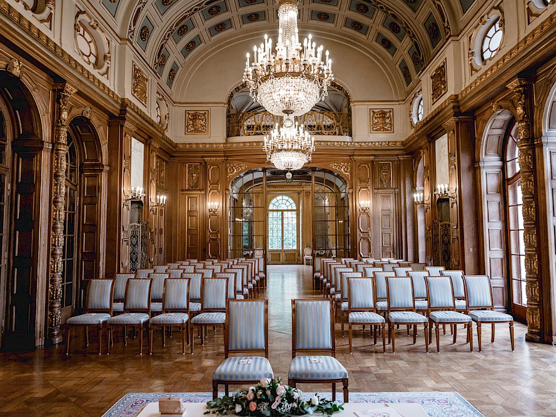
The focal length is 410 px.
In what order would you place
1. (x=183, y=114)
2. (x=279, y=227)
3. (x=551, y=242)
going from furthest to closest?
(x=279, y=227) > (x=183, y=114) > (x=551, y=242)

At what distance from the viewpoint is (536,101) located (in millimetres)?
5980

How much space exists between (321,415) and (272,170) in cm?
1230

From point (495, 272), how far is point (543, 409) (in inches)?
189

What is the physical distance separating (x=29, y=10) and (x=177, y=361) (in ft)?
16.5

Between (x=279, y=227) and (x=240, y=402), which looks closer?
(x=240, y=402)

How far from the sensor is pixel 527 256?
238 inches

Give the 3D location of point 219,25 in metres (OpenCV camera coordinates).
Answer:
(-1.72, -5.40, 12.16)

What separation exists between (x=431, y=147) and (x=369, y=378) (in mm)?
7386

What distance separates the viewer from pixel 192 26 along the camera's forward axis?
37.7 feet

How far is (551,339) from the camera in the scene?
557 centimetres

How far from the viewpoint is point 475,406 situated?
355 centimetres

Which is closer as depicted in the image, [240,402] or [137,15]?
[240,402]

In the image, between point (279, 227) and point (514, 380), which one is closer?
point (514, 380)

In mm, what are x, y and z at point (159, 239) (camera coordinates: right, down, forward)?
(-3337, 866, 11639)

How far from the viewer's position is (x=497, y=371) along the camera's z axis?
4466mm

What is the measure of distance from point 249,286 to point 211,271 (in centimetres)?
183

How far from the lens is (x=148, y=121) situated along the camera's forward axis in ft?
32.3

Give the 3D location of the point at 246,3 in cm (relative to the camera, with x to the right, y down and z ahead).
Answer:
(-87, -569, 1138)

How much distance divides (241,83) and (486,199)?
27.1ft

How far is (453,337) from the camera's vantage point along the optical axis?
19.3 ft

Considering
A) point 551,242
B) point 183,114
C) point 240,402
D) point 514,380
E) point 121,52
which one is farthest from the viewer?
point 183,114

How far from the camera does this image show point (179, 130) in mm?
12893
